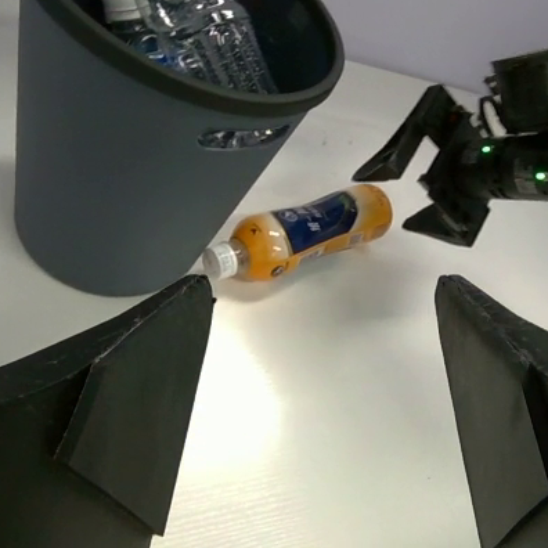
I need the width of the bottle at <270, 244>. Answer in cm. 5.2 cm
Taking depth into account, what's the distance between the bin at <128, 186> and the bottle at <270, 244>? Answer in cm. 18.4 cm
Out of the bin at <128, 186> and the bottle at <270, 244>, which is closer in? the bin
